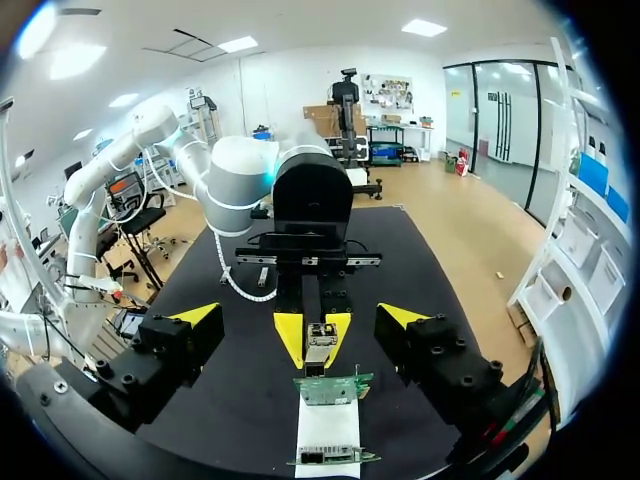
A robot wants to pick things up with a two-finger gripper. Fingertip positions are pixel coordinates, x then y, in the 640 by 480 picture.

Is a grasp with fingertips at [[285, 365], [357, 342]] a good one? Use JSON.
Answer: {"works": true}

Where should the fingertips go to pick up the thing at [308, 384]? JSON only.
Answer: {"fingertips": [[290, 350], [352, 345]]}

